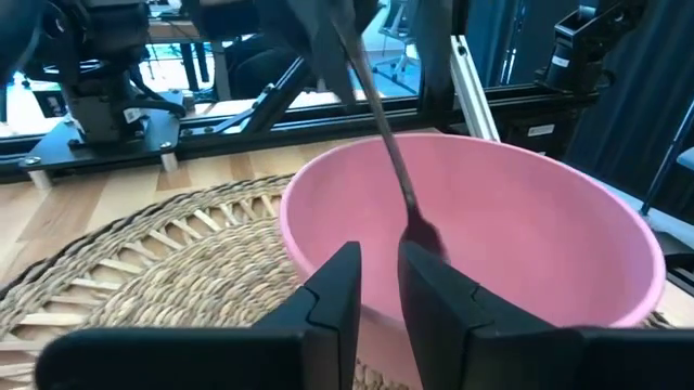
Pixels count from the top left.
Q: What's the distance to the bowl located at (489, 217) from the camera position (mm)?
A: About 201 mm.
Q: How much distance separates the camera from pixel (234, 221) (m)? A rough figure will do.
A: 0.27 m or so.
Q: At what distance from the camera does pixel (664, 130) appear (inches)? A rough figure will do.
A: Pixel (664, 130) sits about 61 in away.
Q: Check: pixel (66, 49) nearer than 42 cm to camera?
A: yes
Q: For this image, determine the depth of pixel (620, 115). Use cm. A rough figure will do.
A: I'd estimate 167 cm.
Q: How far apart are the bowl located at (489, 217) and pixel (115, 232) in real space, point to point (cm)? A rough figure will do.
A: roughly 26 cm
